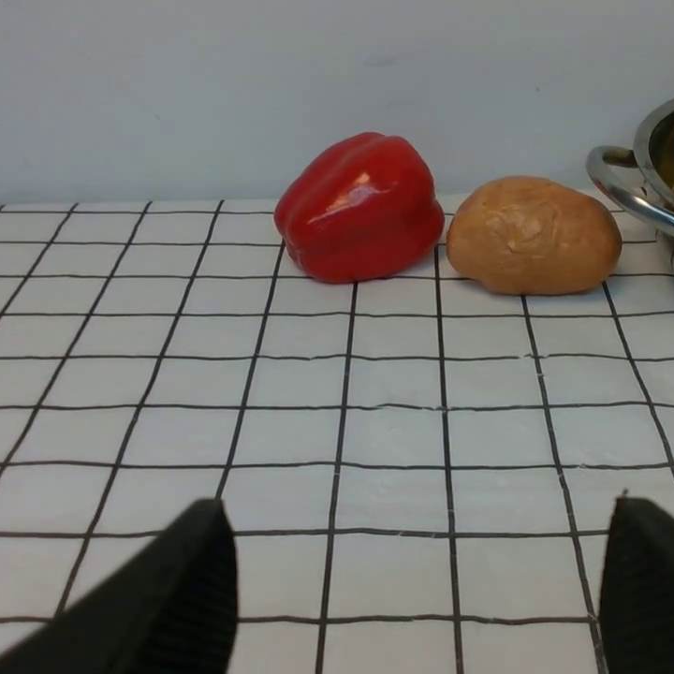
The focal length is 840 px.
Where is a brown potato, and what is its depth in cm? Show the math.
Position in the image: (534, 241)
Endpoints: (447, 235), (620, 235)
Apparent size = 620 - 447 = 173 px
Actual size ≈ 9.0 cm
Depth = focal length · actual size / apparent size = 840 · 9.0 / 173 = 43.7 cm
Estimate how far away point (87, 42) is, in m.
0.51
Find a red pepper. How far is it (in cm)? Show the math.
Position in the image: (359, 218)
Endpoints: (285, 245), (432, 178)
Apparent size = √((432 - 285)² + (245 - 178)²) = 162 px
Actual size ≈ 8.9 cm
Depth = focal length · actual size / apparent size = 840 · 8.9 / 162 = 46.1 cm
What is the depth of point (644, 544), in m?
0.10
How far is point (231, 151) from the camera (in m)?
0.56
